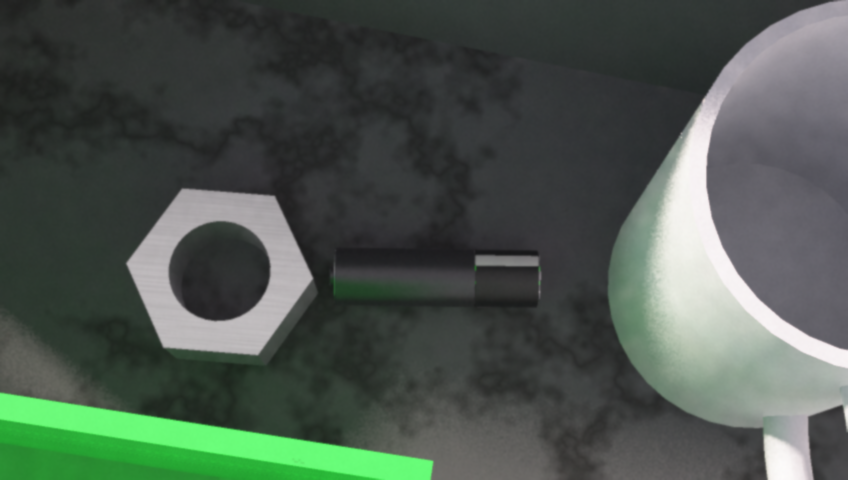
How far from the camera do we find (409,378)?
0.365m

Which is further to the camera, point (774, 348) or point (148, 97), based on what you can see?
point (148, 97)

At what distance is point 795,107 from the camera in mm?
327

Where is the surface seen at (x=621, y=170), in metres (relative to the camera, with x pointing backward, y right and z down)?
(-0.377, 0.051, -0.018)

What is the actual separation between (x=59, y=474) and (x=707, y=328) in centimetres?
16.4

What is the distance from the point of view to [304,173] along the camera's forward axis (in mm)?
376

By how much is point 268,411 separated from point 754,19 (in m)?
0.149

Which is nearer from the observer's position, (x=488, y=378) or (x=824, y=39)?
(x=824, y=39)

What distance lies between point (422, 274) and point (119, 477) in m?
0.088

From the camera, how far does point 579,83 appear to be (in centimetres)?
38.2

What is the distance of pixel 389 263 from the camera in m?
0.357

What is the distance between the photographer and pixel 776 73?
29.8cm

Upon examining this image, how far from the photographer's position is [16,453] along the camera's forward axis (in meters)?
0.357

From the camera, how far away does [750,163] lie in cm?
37.3

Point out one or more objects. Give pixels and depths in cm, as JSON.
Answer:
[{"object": "nut", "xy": [196, 232], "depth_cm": 35.6}]

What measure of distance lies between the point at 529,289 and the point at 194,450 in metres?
0.131

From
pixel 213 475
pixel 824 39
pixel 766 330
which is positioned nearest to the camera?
pixel 766 330

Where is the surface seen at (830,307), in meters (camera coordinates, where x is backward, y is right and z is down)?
(-0.366, 0.101, 0.017)
